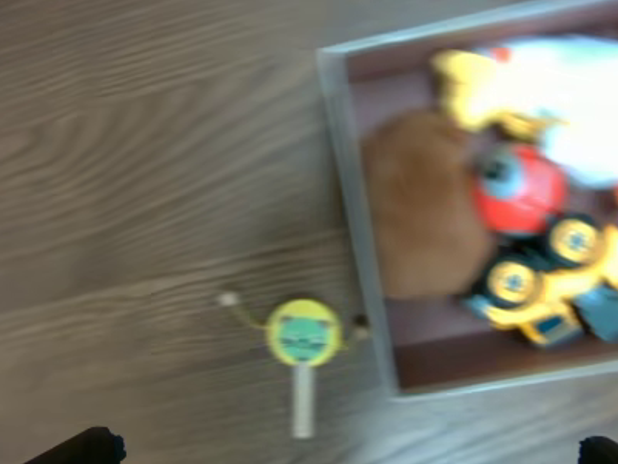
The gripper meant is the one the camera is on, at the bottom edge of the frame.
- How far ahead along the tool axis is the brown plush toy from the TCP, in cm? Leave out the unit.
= 18.5
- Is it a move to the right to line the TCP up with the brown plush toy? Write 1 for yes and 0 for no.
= 1
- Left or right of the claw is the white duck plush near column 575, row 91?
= right
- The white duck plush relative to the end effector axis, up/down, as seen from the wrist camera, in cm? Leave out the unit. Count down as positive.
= -4.3
